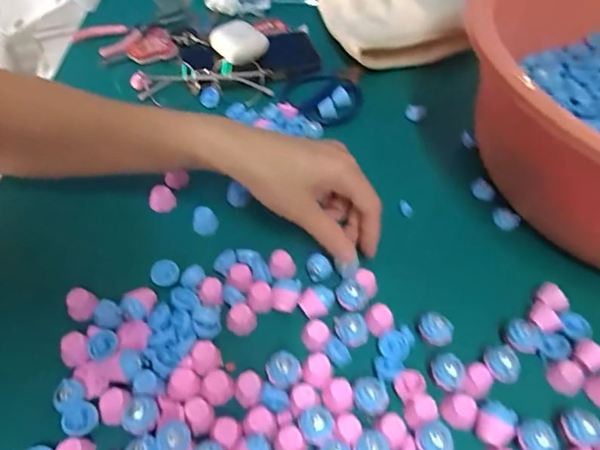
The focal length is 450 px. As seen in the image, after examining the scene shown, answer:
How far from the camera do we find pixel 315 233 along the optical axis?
322 millimetres

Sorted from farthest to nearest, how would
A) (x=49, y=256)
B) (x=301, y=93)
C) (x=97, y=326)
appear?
(x=301, y=93) → (x=49, y=256) → (x=97, y=326)

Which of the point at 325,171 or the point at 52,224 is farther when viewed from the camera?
the point at 52,224

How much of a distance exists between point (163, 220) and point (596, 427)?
332 mm

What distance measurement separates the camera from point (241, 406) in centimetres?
28.2

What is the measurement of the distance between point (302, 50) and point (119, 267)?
12.28 inches

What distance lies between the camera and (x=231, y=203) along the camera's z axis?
0.381 metres

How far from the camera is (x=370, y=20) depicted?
50.6 cm

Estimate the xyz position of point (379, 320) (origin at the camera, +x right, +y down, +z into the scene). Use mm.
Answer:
(55, 66, 310)

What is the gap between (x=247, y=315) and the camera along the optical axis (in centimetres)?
31.0

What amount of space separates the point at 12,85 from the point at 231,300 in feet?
0.702

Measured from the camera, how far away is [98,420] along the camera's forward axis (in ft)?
0.881

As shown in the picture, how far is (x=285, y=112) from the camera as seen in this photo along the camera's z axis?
1.450 ft

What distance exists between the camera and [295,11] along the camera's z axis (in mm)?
585

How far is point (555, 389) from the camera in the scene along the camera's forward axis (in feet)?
0.981

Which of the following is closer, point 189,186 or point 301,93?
point 189,186

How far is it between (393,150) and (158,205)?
0.239m

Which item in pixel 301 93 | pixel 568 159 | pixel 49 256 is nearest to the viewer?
pixel 568 159

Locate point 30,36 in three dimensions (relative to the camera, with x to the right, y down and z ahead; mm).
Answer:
(-424, -296, 723)

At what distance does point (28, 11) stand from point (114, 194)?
594mm

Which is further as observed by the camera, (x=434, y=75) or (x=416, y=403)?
(x=434, y=75)

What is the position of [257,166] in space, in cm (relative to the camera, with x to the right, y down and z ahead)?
(-2.8, -3.8, 30.0)

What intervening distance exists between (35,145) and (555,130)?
1.100ft
